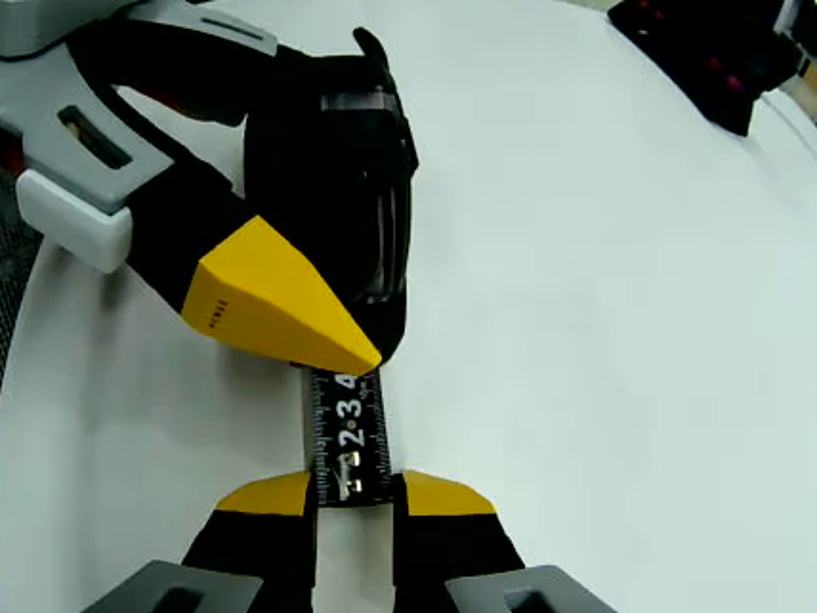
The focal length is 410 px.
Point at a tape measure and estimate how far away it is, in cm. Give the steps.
Location: (348, 449)
Endpoints: (312, 440), (387, 434)
Apparent span = sqrt((387 - 312)^2 + (440 - 434)^2) = 75 px
Real span ≈ 2.2 cm
Distance from the camera = focal length * real span / apparent span = 410 * 2.2 / 75 = 12.0 cm
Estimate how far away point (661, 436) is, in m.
0.12
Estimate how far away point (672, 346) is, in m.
0.14
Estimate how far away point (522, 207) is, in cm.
18.1
